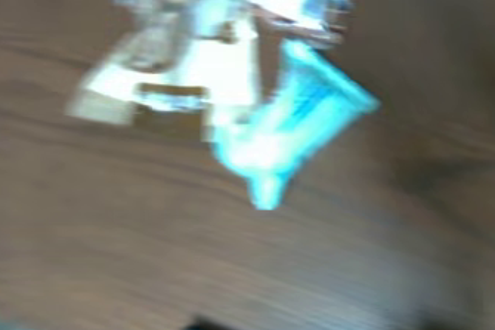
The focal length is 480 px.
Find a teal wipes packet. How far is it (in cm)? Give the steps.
Position in the image: (318, 102)
Edge pixels: (234, 170), (336, 68)
Size in pixels = √((336 − 234)² + (170 − 68)²) = 144 px
Actual size ≈ 12.1 cm
Distance from the camera = focal length × actual size ÷ size in pixels = 480 × 12.1 ÷ 144 = 40.3 cm
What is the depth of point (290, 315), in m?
0.401
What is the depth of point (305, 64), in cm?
39.7
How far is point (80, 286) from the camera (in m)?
0.448
